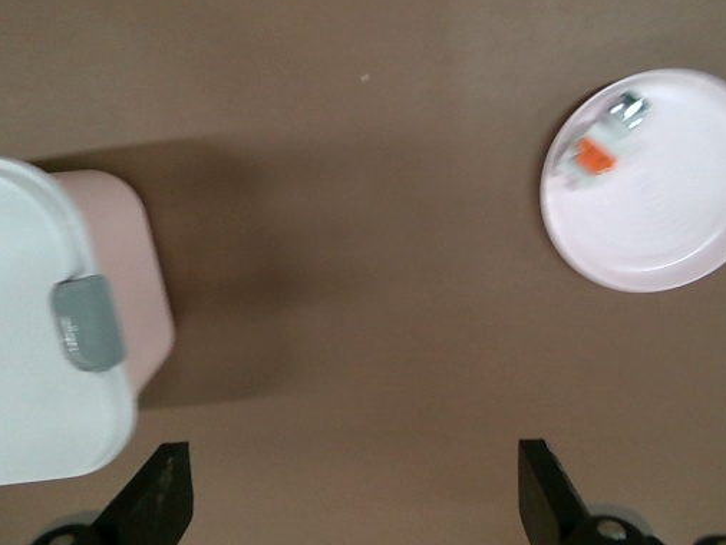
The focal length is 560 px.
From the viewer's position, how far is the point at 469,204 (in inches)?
19.09

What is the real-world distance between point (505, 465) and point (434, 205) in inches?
10.72

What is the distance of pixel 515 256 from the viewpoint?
0.493m

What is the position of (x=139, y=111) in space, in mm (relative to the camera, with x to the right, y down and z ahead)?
(-197, -143, 493)

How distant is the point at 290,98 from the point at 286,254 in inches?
5.51

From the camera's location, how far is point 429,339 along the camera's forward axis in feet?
1.724

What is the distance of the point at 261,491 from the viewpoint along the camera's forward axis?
595 mm

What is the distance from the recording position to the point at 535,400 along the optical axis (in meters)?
0.531

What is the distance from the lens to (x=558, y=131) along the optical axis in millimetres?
458

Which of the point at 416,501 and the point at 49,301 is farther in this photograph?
the point at 416,501

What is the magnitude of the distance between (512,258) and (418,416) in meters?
0.182

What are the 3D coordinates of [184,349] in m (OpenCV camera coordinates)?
(-0.175, 0.075, 0.557)

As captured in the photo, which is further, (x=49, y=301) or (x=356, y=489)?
(x=356, y=489)

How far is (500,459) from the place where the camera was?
55.3 cm

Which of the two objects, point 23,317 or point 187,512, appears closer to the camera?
point 187,512

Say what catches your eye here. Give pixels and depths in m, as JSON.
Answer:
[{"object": "pink plate", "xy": [676, 204], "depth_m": 0.462}, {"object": "grey latch", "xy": [85, 323], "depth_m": 0.381}]

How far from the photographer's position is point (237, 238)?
51.8 centimetres

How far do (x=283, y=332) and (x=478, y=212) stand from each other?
216 millimetres
